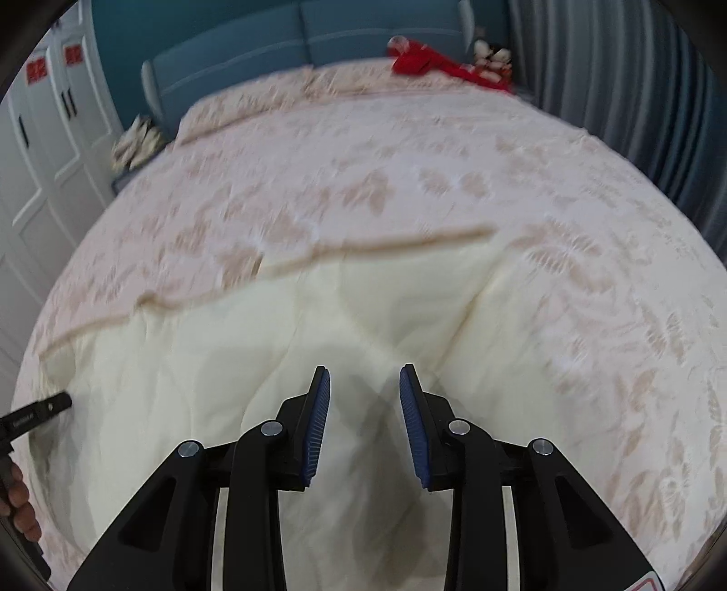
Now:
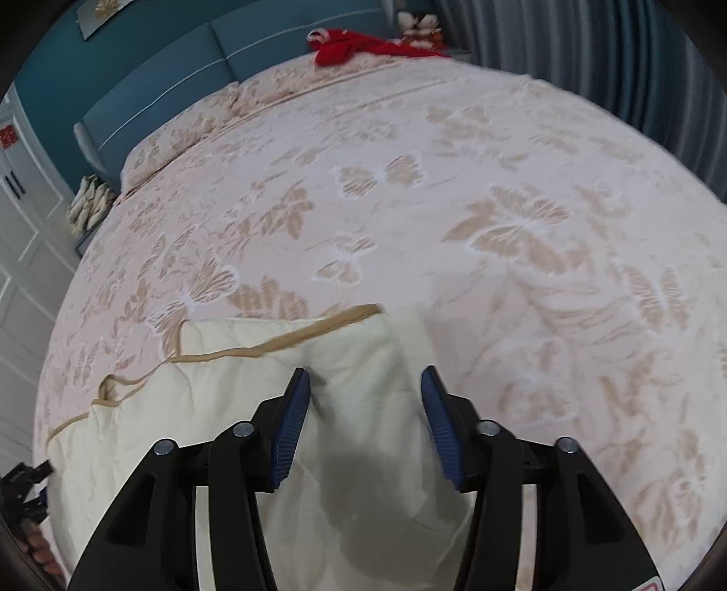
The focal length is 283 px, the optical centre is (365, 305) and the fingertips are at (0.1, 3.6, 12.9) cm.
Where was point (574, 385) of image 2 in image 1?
[592, 377]
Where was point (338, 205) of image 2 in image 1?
[418, 197]
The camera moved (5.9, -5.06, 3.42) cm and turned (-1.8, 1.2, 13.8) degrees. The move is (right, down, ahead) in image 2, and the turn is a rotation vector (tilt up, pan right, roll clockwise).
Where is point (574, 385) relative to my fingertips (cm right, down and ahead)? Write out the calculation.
In image 1: (592, 377)
Lens distortion: too large to triangulate
Depth ~ 15.4 cm
Right of the camera ~ 14.8 cm
Down from the camera ~ 5.7 cm
Offset = (right, down, depth) - fingertips = (14.8, 5.7, 15.4) - (0.1, 3.6, 12.9) = (14.7, 2.1, 2.5) cm
Between the fingers? no
